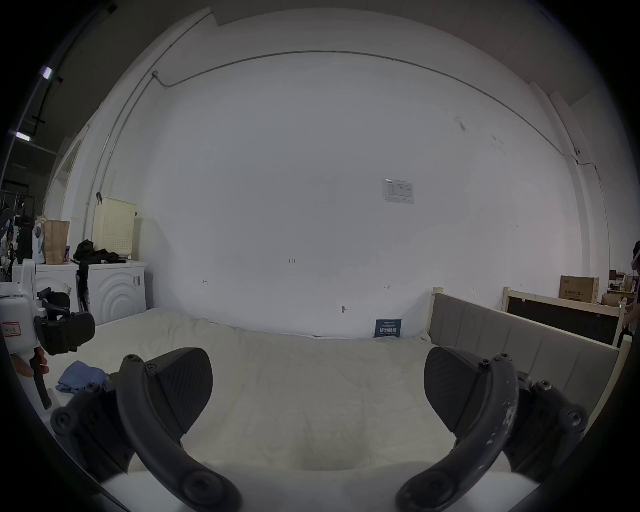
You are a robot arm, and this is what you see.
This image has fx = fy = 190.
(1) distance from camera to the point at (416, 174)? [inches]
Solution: 45.5 in
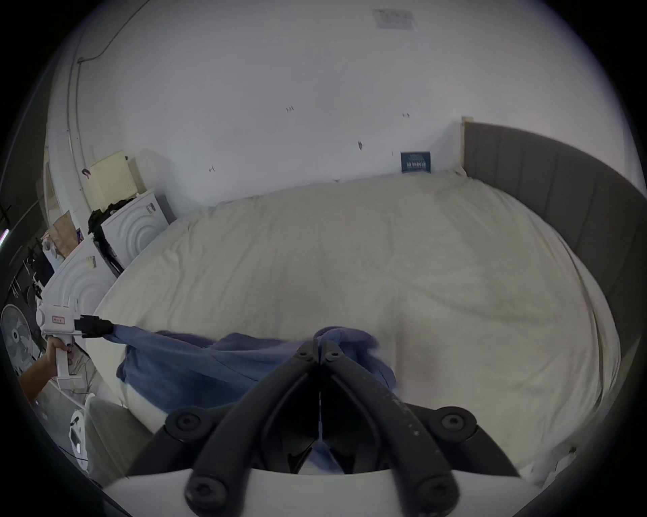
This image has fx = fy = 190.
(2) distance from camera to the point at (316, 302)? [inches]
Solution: 13.8 in
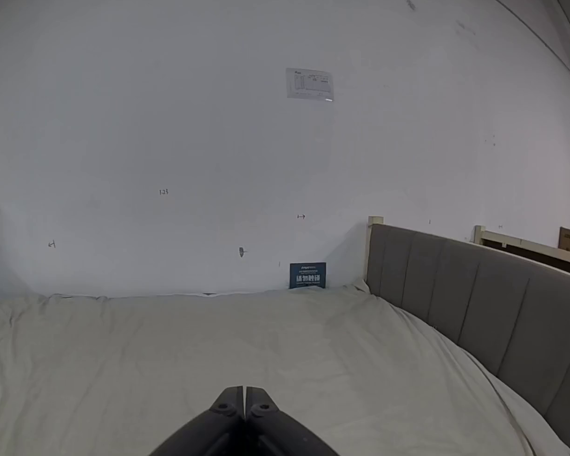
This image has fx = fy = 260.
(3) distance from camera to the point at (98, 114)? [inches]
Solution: 38.5 in
